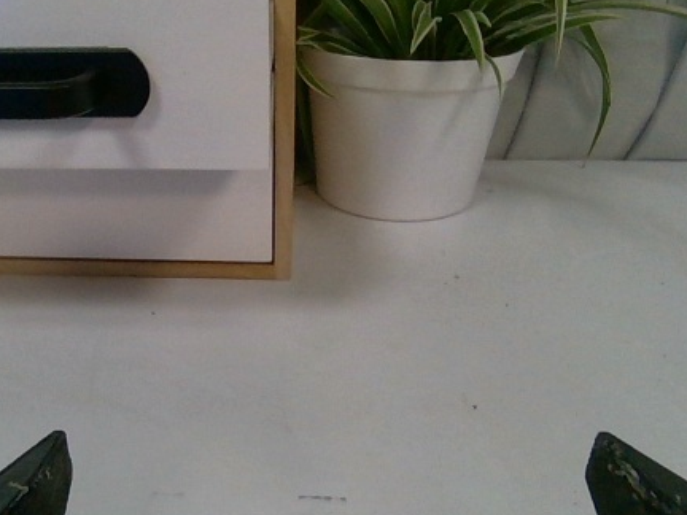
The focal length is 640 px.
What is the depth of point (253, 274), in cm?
44.4
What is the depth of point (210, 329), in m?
0.39
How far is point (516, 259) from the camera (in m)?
0.47
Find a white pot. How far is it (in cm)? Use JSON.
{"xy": [403, 129], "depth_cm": 47.7}
